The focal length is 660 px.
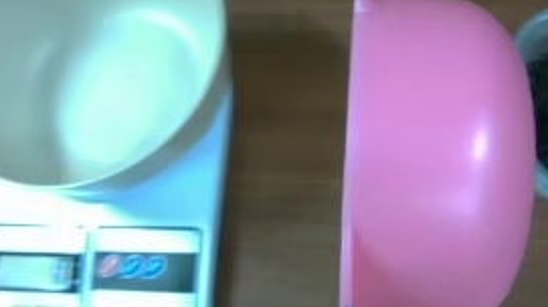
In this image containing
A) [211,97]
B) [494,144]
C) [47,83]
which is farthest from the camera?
[47,83]

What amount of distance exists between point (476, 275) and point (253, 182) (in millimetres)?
342

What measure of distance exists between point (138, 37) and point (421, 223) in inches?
14.71

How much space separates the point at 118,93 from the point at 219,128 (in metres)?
0.068

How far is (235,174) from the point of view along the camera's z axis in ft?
1.431

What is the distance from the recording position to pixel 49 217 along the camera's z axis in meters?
0.429

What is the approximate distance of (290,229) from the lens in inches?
16.40

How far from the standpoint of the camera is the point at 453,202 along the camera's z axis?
0.290 feet

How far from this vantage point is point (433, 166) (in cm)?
8.8

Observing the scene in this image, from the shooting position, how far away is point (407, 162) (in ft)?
0.290

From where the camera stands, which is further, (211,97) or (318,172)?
(318,172)

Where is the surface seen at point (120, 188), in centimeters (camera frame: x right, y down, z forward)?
(-8.3, 1.9, 37.2)

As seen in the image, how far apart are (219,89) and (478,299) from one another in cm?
29.0

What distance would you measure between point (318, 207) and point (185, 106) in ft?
0.341

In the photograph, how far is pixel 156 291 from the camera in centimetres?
40.3

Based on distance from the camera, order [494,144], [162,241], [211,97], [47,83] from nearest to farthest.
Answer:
[494,144], [211,97], [162,241], [47,83]

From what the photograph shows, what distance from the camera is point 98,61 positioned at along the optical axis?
1.445ft

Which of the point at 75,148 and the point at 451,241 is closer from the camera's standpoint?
the point at 451,241

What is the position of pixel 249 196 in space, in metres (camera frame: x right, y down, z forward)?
(-0.014, 0.028, 0.429)

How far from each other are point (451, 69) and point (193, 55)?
342 millimetres

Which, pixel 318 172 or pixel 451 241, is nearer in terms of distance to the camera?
pixel 451 241

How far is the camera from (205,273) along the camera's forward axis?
39.9cm

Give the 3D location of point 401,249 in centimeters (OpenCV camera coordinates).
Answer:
(1.8, 1.3, 9.0)
